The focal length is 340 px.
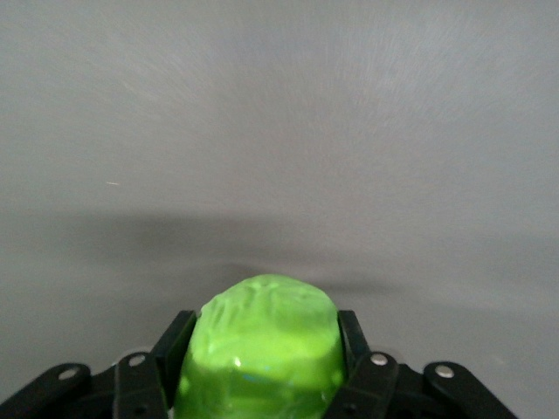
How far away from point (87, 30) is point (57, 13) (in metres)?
0.021

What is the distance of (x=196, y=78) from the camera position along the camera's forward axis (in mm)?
211

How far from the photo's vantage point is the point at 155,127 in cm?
21.7

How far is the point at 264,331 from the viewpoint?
0.123m

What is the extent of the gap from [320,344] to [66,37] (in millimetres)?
235

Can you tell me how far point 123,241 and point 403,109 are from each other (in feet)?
0.666

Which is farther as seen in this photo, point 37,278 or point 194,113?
point 37,278

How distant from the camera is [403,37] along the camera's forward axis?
0.204 metres

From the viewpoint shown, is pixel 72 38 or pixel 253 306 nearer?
pixel 253 306

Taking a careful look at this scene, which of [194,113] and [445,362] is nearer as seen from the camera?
[445,362]

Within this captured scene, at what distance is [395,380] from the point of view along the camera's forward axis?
0.102m

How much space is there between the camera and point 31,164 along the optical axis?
0.223 metres

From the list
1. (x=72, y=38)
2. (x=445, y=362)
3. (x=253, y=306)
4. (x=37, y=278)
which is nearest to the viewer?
(x=445, y=362)

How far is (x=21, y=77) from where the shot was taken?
215mm

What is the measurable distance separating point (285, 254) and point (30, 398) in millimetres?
153

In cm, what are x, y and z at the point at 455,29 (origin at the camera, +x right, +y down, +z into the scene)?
(10.5, -11.0, 20.2)

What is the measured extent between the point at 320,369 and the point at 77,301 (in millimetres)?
199

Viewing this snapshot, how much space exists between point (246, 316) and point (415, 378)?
0.062 metres

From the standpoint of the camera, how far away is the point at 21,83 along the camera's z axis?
21.6 cm

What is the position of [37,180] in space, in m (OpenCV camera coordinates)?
(-0.164, -0.021, 0.225)

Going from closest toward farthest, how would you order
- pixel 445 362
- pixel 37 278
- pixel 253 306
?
pixel 445 362, pixel 253 306, pixel 37 278

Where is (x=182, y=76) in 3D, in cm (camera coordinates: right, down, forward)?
(-6.2, -8.5, 21.2)

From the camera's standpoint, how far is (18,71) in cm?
21.5
